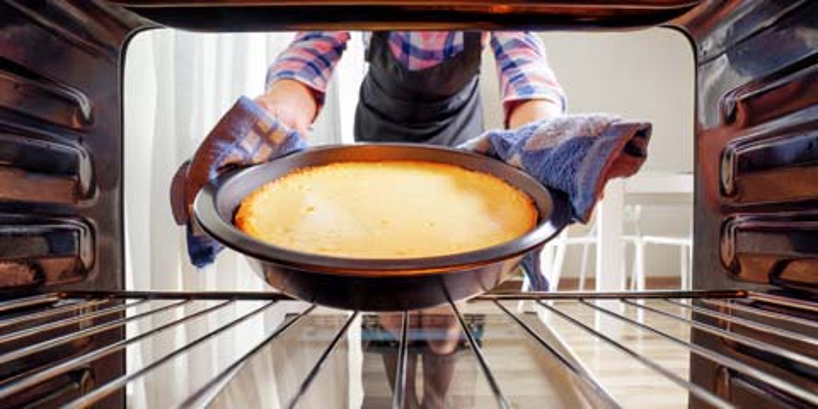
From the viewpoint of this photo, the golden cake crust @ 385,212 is 28.4 in away.
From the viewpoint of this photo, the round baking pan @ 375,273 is 22.4 in away.
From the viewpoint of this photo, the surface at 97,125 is 30.0 in away.
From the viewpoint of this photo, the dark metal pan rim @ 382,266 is 22.6 in away.
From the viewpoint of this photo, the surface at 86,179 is 29.7 in away.
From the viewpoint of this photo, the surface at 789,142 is 26.8 in away.
